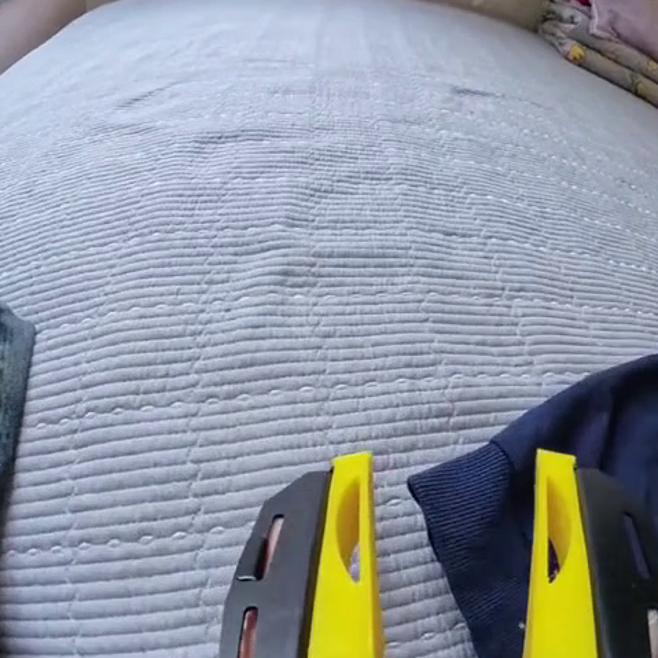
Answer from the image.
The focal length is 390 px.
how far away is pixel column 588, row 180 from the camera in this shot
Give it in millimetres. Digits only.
453

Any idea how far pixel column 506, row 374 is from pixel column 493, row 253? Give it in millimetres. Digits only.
126

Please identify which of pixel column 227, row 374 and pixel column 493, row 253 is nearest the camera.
pixel column 227, row 374

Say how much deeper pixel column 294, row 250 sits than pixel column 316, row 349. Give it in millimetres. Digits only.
54

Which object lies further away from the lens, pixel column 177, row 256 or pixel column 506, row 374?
pixel column 177, row 256

